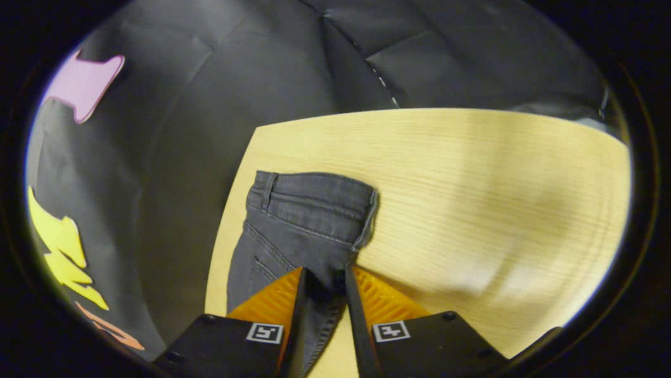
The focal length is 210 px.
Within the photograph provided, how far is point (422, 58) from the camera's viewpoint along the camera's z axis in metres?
0.462

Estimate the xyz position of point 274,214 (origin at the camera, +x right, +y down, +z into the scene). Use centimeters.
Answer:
(-6.5, 3.2, 21.0)

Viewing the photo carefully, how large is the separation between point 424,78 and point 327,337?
74.5 centimetres

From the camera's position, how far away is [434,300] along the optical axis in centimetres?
10.2

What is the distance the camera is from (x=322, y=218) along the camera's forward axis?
164mm

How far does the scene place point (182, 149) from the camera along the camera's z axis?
0.360m

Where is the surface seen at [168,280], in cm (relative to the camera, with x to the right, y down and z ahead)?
(-45.7, 29.0, 36.2)

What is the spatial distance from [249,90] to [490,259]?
1.835 feet

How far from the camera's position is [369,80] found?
57.6 centimetres

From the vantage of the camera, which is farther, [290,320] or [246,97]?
[246,97]

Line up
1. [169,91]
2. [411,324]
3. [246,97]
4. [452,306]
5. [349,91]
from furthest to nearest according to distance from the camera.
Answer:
[349,91]
[246,97]
[169,91]
[452,306]
[411,324]

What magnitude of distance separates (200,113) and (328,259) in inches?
17.97

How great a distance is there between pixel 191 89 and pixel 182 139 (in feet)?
0.452

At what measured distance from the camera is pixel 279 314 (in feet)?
0.262

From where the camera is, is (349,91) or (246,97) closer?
(246,97)

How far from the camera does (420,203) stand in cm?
13.2

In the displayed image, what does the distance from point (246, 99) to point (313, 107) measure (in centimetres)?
18.7

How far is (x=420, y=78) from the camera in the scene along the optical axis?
1.751ft

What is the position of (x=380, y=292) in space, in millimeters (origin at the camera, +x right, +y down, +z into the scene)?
(27, 67, 101)

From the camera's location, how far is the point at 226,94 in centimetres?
39.3

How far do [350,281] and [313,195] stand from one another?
0.295ft

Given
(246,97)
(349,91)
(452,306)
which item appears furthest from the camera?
(349,91)

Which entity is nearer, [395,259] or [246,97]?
[395,259]
